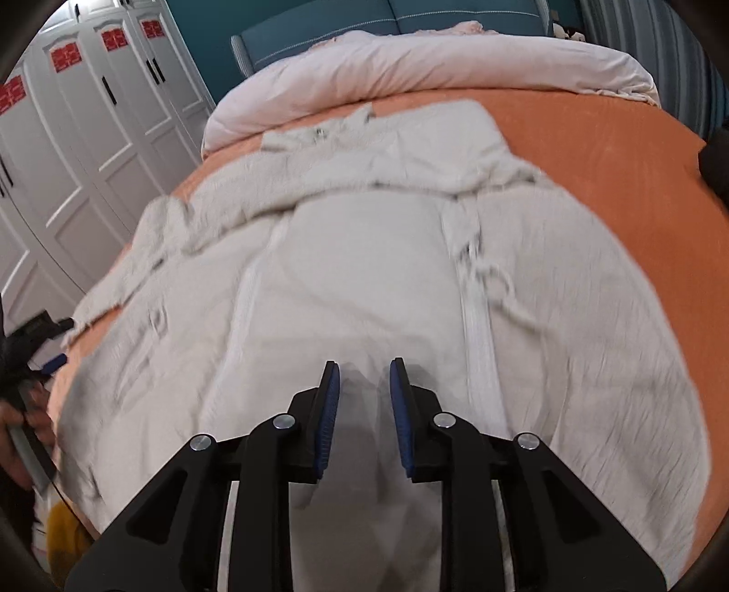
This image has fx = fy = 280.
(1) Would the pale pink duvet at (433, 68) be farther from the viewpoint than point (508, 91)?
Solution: Yes
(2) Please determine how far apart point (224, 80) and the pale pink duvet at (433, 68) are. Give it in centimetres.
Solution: 172.0 centimetres
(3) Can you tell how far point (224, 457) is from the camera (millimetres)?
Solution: 66 millimetres
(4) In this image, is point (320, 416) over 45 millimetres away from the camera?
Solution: Yes
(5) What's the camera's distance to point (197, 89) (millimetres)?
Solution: 1375 millimetres
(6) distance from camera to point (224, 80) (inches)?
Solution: 55.9 inches
